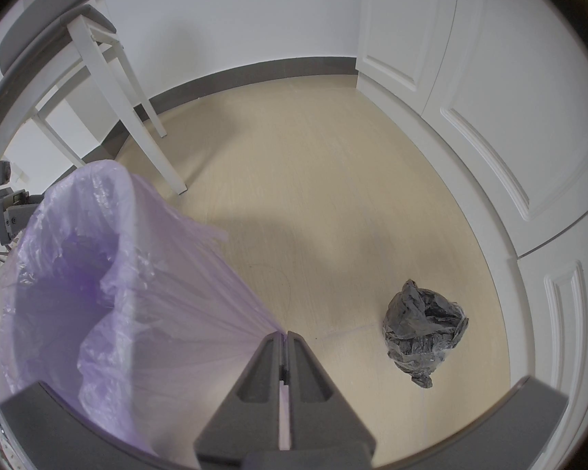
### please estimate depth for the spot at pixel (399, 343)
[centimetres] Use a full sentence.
The depth of the spot at pixel (399, 343) is 15.1 cm.

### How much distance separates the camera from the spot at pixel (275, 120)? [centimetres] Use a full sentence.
In camera coordinates, the spot at pixel (275, 120) has a depth of 49.3 cm.

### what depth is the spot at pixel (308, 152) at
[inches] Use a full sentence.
Along the camera's viewing axis, the spot at pixel (308, 152) is 16.4 in out.

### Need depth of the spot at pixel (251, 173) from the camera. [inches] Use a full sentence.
Along the camera's viewing axis, the spot at pixel (251, 173) is 15.3 in out.

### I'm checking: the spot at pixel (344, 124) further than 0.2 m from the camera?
yes

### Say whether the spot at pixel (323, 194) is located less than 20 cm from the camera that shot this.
no

